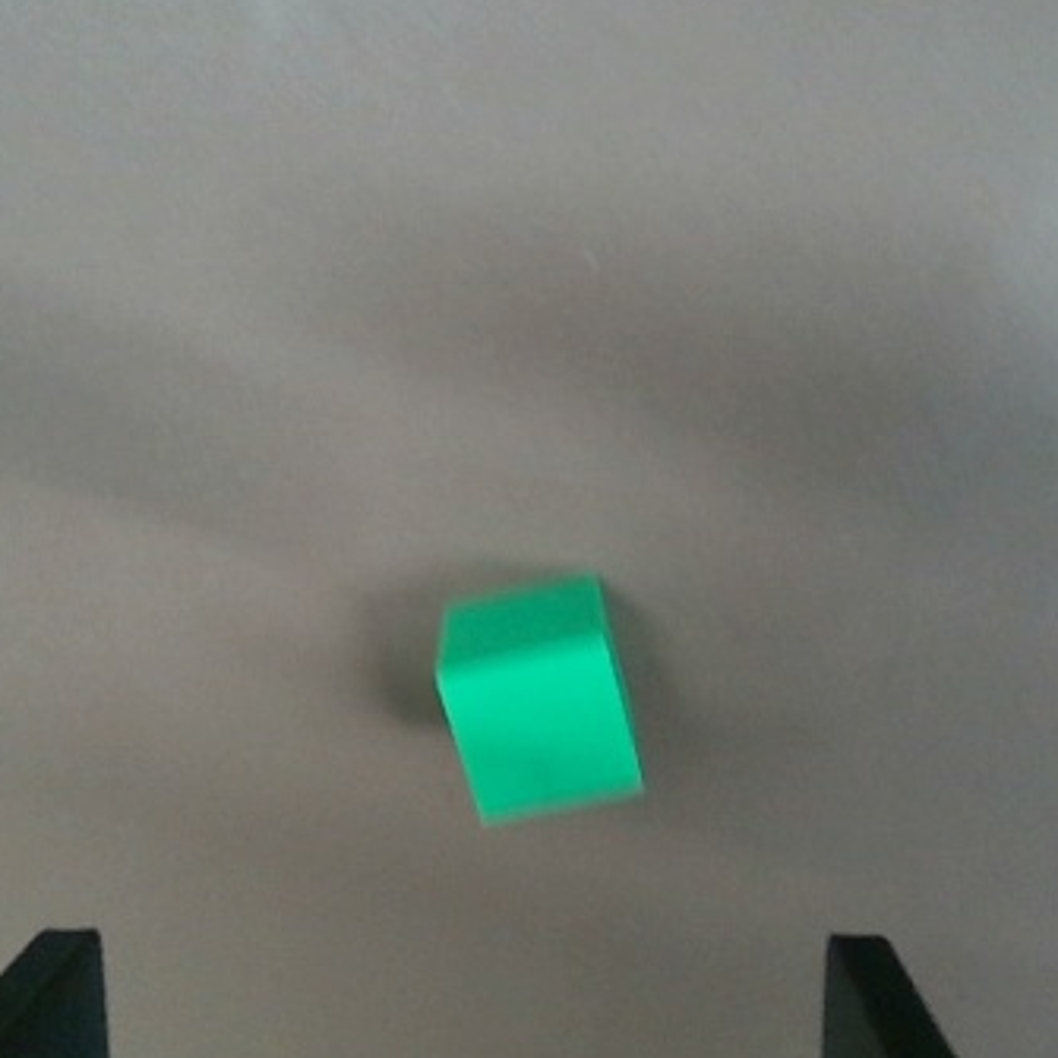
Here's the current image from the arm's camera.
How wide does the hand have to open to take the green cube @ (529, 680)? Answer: Roughly 34 mm.
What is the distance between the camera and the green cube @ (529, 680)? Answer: Roughly 230 mm.
